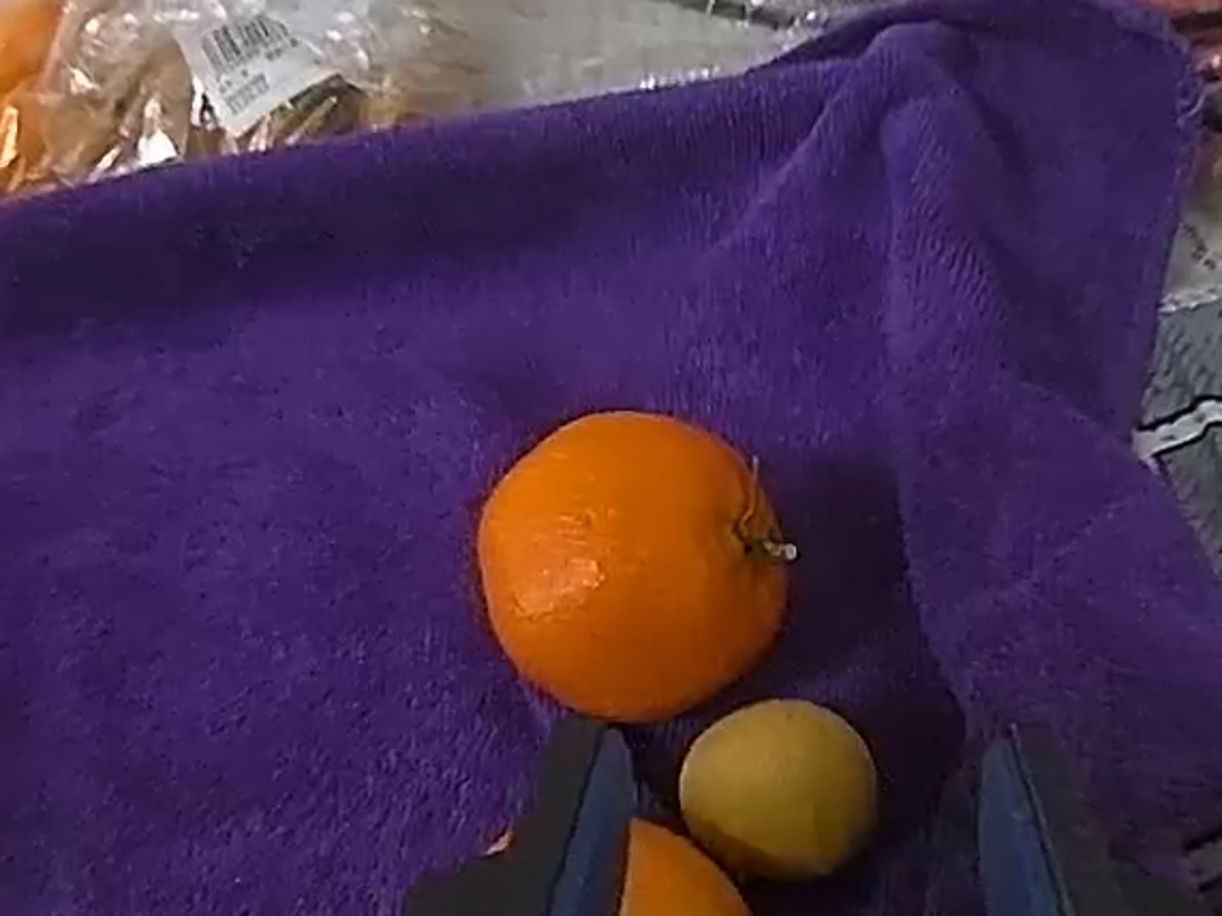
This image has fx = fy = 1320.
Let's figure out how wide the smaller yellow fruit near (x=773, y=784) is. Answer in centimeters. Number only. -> 2.5
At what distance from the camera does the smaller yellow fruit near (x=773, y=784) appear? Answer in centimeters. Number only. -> 15.9
